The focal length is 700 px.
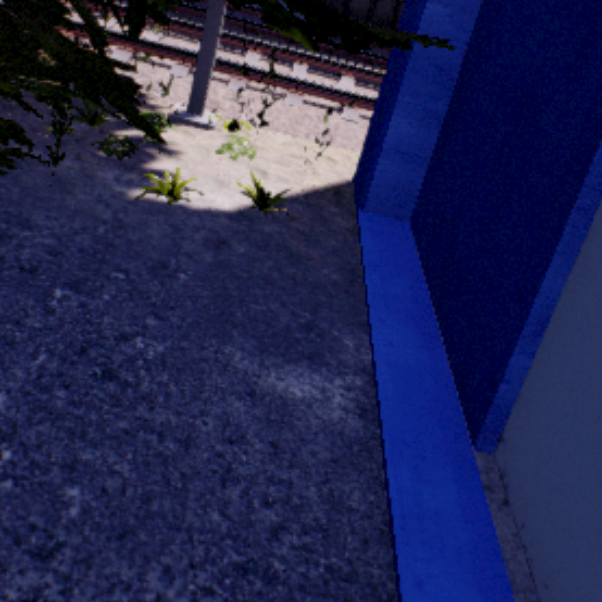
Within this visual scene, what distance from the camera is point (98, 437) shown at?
11.1ft

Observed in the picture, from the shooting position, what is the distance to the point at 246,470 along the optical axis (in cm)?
344

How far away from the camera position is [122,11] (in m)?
10.5

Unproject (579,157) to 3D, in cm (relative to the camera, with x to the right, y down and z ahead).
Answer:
(132, -69, 320)

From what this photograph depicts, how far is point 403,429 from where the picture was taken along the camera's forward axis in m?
3.90

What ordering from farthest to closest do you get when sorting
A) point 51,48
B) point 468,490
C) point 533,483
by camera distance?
point 468,490
point 533,483
point 51,48

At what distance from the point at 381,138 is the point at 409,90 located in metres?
0.51

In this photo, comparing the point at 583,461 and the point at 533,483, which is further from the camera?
the point at 533,483

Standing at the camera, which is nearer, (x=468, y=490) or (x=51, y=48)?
(x=51, y=48)

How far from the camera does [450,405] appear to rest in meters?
4.19

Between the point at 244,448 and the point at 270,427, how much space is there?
22cm

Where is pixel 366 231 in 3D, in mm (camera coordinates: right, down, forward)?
(576, -638, 6063)

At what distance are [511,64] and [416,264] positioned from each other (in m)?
1.88

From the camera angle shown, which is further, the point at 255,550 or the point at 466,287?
the point at 466,287

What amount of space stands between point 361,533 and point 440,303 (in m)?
2.11

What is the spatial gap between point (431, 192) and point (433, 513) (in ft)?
10.3

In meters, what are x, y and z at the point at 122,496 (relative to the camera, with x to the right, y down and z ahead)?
(-0.74, 0.79, 3.14)

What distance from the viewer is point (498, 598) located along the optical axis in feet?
10.3

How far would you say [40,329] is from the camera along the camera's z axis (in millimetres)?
3921

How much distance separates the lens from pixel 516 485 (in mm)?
3562

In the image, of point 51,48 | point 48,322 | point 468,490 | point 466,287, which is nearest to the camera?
point 51,48

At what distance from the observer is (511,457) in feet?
12.0

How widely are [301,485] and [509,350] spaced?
4.04 feet
